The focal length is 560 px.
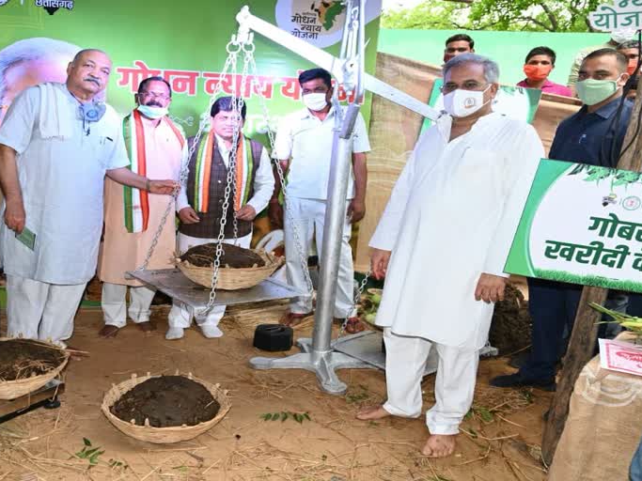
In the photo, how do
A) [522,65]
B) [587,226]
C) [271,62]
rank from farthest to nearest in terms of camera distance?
1. [522,65]
2. [271,62]
3. [587,226]

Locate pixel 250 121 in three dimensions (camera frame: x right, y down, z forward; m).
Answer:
(-0.59, -1.00, 4.72)

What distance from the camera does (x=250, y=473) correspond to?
269 centimetres

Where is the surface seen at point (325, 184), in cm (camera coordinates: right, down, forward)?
(4, -46, 459)

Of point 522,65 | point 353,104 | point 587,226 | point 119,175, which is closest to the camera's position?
point 587,226

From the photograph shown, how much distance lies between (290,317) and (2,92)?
9.36 feet

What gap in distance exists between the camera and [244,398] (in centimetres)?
346

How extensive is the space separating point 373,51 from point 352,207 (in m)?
1.33

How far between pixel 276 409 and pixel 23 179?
2.12 metres

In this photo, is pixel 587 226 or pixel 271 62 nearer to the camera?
pixel 587 226

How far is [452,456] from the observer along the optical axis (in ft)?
9.80

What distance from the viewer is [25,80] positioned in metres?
4.15

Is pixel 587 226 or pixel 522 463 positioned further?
pixel 522 463

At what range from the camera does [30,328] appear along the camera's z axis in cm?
374

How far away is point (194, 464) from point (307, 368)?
1220mm

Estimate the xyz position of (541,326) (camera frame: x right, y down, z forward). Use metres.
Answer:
(1.44, 0.56, 3.69)

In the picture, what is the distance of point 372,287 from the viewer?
19.3 feet

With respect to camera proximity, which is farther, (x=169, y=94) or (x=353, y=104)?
(x=169, y=94)

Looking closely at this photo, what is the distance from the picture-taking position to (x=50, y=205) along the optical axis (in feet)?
11.6

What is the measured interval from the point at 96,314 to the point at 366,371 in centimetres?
234

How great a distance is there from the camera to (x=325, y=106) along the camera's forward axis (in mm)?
4555

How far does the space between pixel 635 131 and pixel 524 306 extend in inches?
95.9

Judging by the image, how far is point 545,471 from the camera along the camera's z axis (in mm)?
2935
